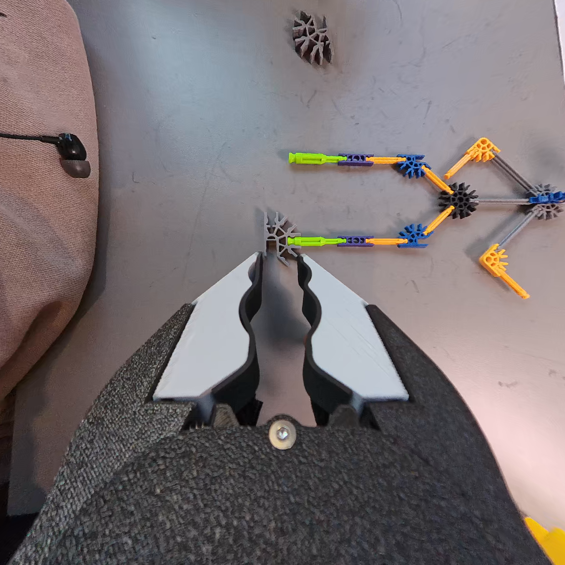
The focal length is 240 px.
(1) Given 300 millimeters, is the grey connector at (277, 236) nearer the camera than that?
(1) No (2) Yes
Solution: (2)
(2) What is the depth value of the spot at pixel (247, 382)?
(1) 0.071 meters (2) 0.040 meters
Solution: (1)
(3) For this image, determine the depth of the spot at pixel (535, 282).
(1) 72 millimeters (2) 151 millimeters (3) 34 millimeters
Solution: (2)
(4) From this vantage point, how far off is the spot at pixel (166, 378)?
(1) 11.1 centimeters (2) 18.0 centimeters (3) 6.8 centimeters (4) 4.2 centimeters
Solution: (3)
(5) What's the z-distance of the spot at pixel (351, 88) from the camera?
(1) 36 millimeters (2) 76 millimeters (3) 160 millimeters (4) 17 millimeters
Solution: (3)
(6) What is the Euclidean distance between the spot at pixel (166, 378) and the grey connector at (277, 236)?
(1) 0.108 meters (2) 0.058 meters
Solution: (1)
